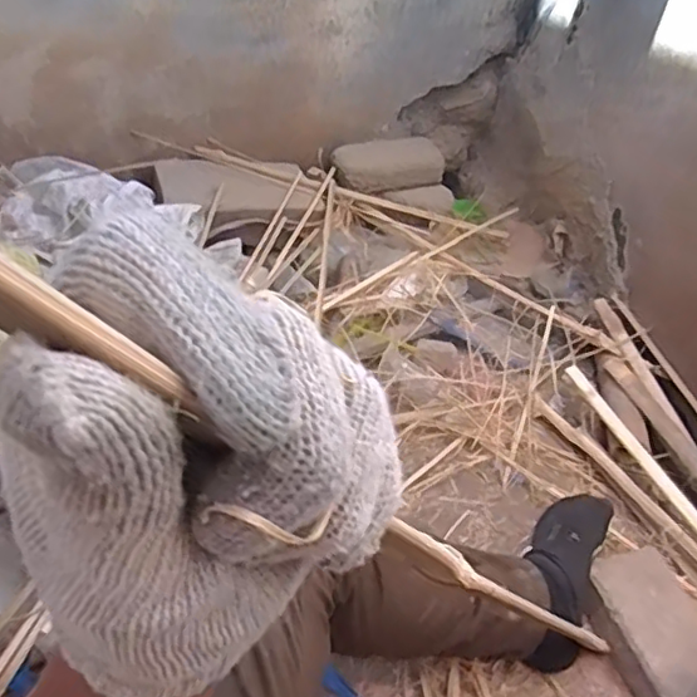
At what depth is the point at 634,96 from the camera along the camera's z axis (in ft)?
3.393

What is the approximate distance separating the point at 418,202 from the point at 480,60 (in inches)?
11.58

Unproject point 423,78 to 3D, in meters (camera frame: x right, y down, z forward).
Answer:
(0.140, -0.502, 1.313)

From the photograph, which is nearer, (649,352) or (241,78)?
(649,352)

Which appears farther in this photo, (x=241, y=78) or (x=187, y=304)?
(x=241, y=78)

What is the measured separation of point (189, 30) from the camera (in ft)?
3.770

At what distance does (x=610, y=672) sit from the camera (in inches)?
32.13

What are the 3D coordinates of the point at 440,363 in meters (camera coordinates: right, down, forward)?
(0.147, 0.024, 1.132)

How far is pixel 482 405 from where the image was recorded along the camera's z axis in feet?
3.396

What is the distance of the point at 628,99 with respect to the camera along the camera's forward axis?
41.32 inches

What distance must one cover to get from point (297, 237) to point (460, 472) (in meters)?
0.471

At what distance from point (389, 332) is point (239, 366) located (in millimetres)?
996

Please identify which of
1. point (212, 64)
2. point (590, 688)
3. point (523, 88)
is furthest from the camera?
point (523, 88)

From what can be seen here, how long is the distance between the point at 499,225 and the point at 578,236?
0.567 feet

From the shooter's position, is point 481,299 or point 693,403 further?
point 481,299

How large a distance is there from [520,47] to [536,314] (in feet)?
1.742

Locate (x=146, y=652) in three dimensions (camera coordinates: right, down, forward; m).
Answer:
(-0.046, 0.069, 0.160)

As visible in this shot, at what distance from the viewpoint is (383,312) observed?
115.5 centimetres

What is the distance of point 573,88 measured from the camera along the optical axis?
119.0 centimetres

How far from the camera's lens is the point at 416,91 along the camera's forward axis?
133.2 cm

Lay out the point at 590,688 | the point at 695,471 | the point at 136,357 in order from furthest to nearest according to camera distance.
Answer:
the point at 695,471
the point at 590,688
the point at 136,357

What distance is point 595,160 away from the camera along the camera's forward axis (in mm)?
1156

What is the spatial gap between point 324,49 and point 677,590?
1.003 meters
